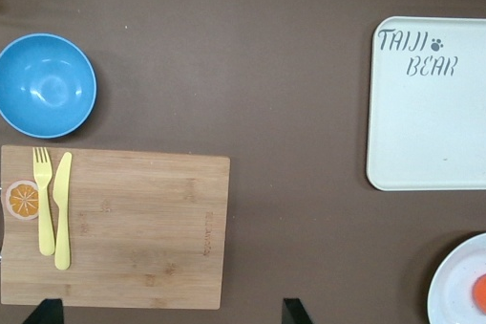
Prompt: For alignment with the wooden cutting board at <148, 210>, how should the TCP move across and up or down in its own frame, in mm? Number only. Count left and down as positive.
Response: [62, 37]

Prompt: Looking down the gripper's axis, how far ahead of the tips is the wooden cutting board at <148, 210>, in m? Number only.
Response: 0.386

